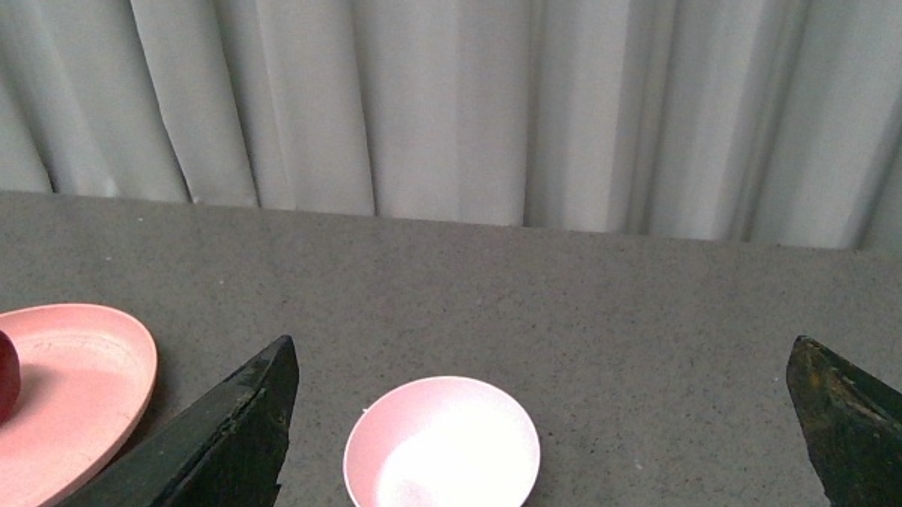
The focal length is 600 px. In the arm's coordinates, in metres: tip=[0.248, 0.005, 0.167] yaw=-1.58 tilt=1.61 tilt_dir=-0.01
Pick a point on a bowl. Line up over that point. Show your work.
Bowl: pixel (442, 456)
Spot straight below the gripper: below the image
Error right in the image ≈ -0.044 m
Error up in the image ≈ 0.217 m
Image right, in the arm's axes = (cos(yaw), sin(yaw)) = (cos(-1.58), sin(-1.58)) = (-0.009, -1.000)
Image up, in the arm's axes = (-sin(yaw), cos(yaw)) = (1.000, -0.009)
Move = error right × image right + error up × image up = -0.044 × (-0.009, -1.000) + 0.217 × (1.000, -0.009) = (0.217, 0.042) m
Target = tip + move = (0.248, 0.005) + (0.217, 0.042) = (0.465, 0.047) m
Length of the move = √(0.217² + 0.042²) = 0.221 m
Already lined up (within 0.02 m)? 0.221 ≥ 0.02, so no
